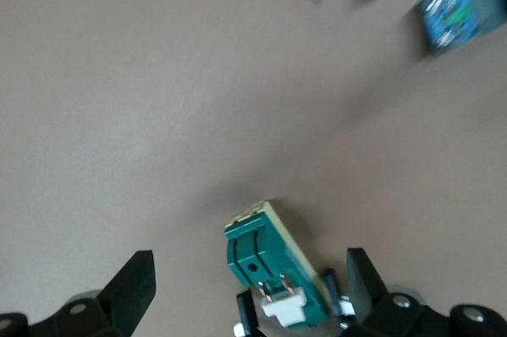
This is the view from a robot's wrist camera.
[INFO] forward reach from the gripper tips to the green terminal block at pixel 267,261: 3.9 inches
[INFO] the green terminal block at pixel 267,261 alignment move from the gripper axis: right 0.3 inches; down 2.2 inches
